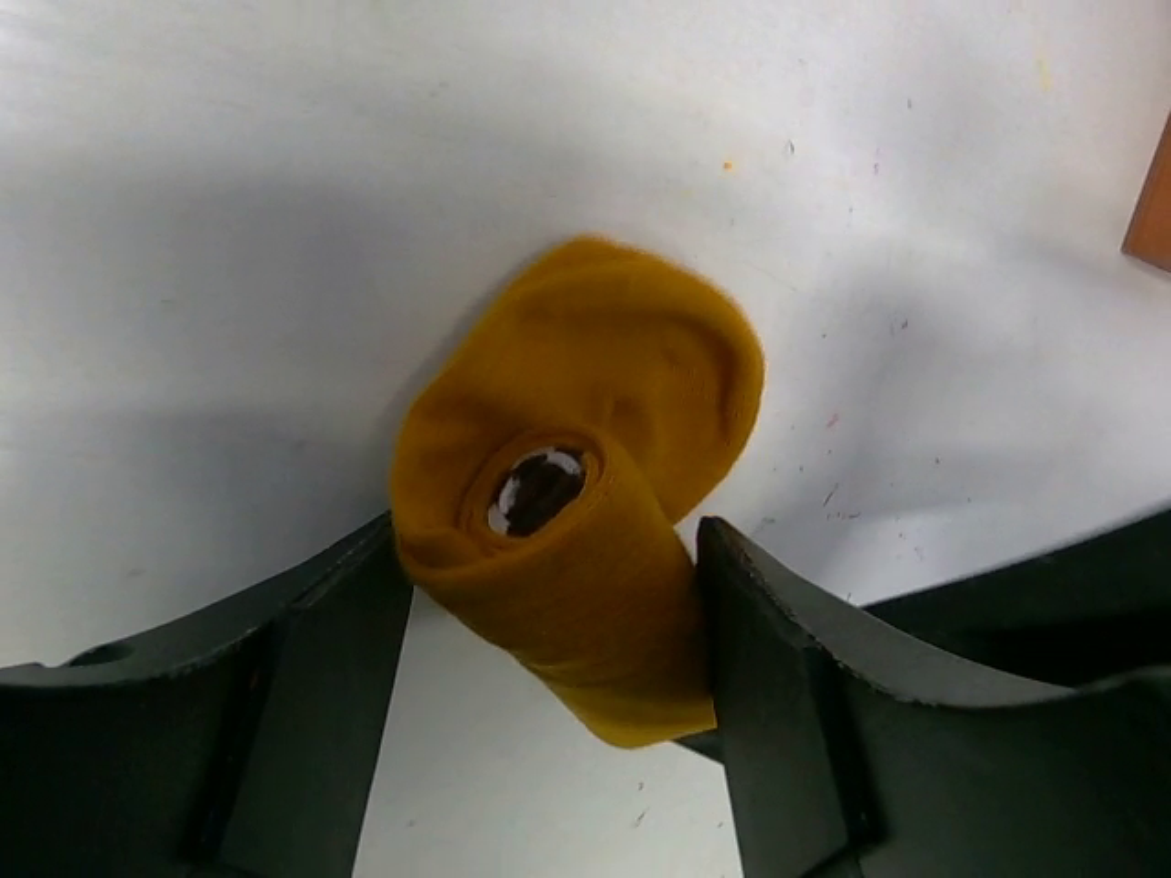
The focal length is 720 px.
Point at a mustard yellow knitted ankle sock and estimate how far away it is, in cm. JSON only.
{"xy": [612, 364], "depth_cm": 15.7}
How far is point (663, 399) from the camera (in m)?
0.167
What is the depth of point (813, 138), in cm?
18.7
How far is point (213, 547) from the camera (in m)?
0.134
